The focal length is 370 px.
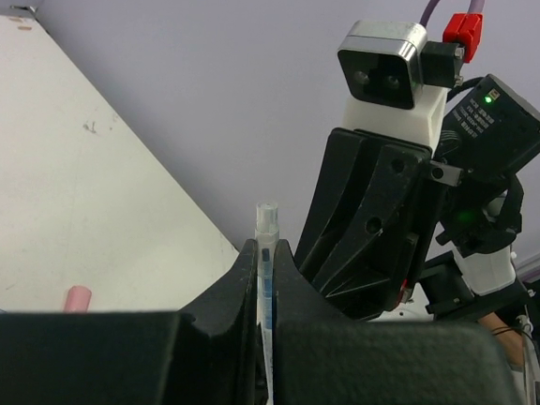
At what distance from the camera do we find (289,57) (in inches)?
27.40

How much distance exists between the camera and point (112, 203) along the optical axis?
0.63 metres

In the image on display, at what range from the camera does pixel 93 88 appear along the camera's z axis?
2.496 feet

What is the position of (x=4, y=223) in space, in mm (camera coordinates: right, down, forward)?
(-339, 27, 475)

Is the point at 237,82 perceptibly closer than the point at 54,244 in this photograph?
No

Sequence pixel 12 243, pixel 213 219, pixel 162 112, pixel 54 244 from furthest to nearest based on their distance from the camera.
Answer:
pixel 213 219 → pixel 162 112 → pixel 54 244 → pixel 12 243

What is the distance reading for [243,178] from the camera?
2.656 ft

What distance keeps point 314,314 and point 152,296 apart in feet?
1.81

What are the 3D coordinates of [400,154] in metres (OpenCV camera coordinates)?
(0.067, -0.025, 0.184)

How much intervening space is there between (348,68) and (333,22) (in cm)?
52.0

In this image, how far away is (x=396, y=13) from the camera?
0.62 metres

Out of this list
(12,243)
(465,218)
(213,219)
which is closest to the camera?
(465,218)

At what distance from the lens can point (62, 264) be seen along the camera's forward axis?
501mm

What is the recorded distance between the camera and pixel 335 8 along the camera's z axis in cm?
64.2

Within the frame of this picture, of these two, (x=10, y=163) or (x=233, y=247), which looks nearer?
(x=10, y=163)

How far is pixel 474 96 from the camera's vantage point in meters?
0.23

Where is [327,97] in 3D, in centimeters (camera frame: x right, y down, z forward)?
(11.1, -20.3, 70.1)

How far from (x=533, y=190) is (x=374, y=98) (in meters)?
0.60

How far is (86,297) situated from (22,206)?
153 millimetres

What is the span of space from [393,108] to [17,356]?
208 millimetres

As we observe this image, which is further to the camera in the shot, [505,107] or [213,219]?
[213,219]

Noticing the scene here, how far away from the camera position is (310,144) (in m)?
0.74

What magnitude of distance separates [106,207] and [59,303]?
187 mm
